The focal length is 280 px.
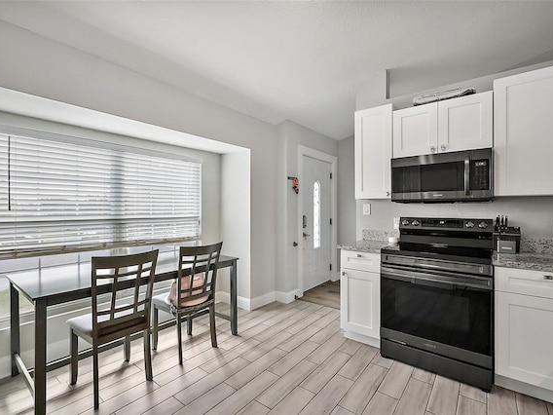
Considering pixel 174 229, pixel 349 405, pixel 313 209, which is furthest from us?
pixel 313 209

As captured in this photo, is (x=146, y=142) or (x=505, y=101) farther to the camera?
(x=146, y=142)

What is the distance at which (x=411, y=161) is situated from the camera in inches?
104

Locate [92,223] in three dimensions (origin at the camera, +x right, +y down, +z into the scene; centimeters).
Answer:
(-182, 16, 288)

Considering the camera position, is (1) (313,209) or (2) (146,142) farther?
(1) (313,209)

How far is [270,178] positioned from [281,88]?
48.8 inches

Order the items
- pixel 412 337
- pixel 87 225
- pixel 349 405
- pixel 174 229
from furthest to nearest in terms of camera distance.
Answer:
pixel 174 229
pixel 87 225
pixel 412 337
pixel 349 405

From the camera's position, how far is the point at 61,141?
105 inches

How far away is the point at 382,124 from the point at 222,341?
274 cm

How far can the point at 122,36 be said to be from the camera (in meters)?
2.20

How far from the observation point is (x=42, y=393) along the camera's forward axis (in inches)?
72.2

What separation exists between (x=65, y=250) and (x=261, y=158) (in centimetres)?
236

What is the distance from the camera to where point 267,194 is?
157 inches

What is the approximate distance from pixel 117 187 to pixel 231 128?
4.66 feet

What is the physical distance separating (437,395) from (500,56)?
301 centimetres

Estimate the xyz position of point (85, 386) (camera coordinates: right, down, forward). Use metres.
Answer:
(-1.45, 1.35, 2.20)

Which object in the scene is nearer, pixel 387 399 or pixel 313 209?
pixel 387 399

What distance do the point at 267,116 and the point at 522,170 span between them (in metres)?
2.79

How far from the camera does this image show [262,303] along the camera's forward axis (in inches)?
154

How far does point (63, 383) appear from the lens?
2253 millimetres

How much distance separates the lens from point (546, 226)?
2.31 meters

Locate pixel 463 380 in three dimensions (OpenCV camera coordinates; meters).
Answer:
(1.44, 1.32, 2.13)

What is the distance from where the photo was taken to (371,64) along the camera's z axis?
9.41ft
